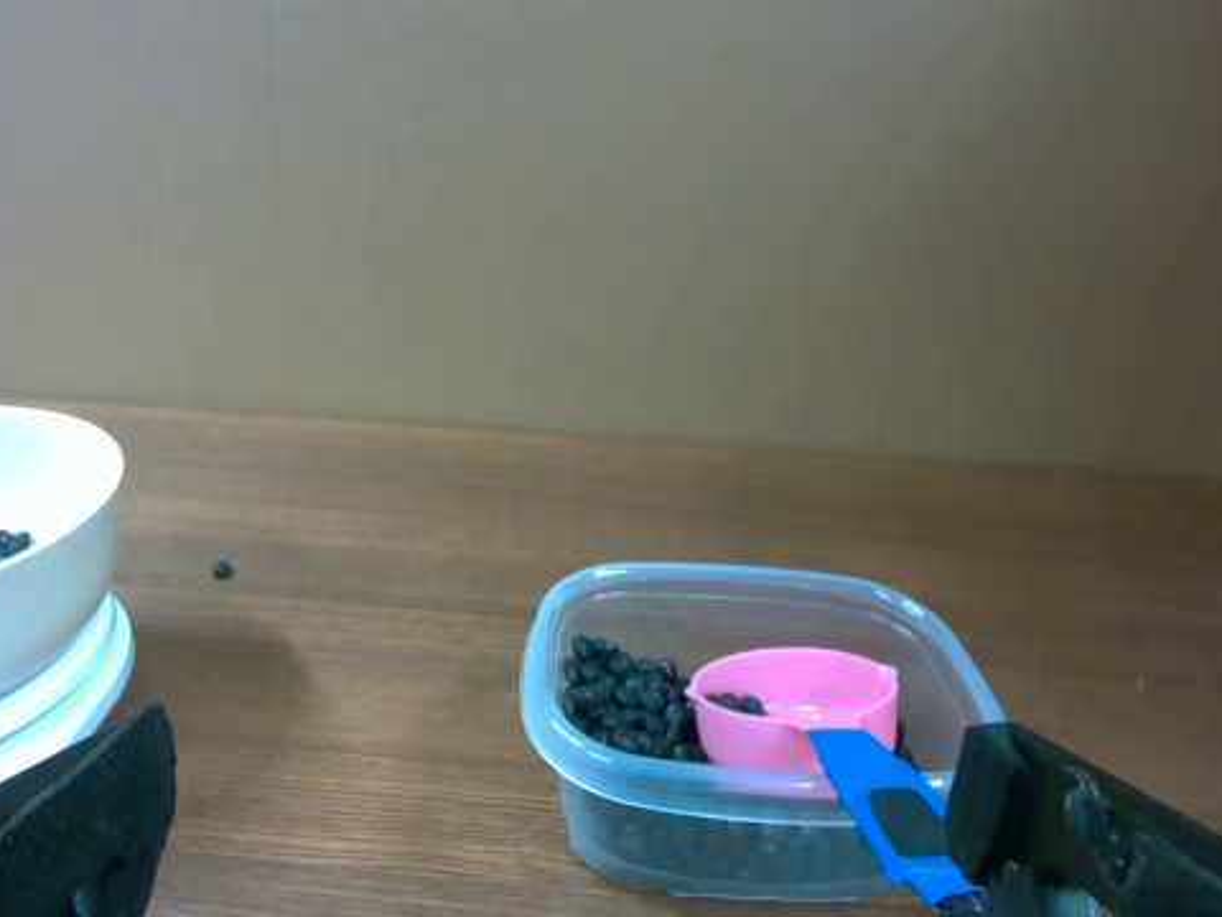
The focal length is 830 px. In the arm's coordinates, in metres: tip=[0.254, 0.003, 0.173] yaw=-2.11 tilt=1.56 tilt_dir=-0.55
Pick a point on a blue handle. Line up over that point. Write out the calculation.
Blue handle: at (866, 773)
Where the gripper would land: below the picture
Error right in the picture: about 0.089 m
Error up in the picture: about 0.101 m
Picture right, in the arm's axes = (cos(yaw), sin(yaw)) = (cos(-2.11), sin(-2.11)) = (-0.513, -0.858)
Picture up, in the arm's axes = (-sin(yaw), cos(yaw)) = (0.858, -0.513)
Move = error right * picture right + error up * picture up = 0.089 * (-0.513, -0.858) + 0.101 * (0.858, -0.513) = (0.041, -0.128) m
Target = tip + move = (0.254, 0.003) + (0.041, -0.128) = (0.295, -0.125) m
Distance to move = sqrt(0.041^2 + (-0.128)^2) = 0.134 m
Lined up already (within 0.02 m)? 0.134 >= 0.02, so no
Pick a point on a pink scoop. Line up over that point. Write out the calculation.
Pink scoop: at (826, 689)
Where the gripper would land: below the picture
Error right in the picture: about 0.108 m
Error up in the picture: about 0.186 m
Picture right, in the arm's axes = (cos(yaw), sin(yaw)) = (cos(-2.11), sin(-2.11)) = (-0.513, -0.858)
Picture up, in the arm's axes = (-sin(yaw), cos(yaw)) = (0.858, -0.513)
Move = error right * picture right + error up * picture up = 0.108 * (-0.513, -0.858) + 0.186 * (0.858, -0.513) = (0.104, -0.188) m
Target = tip + move = (0.254, 0.003) + (0.104, -0.188) = (0.358, -0.185) m
Distance to move = sqrt(0.104^2 + (-0.188)^2) = 0.215 m
Lined up already (within 0.02 m)? 0.215 >= 0.02, so no
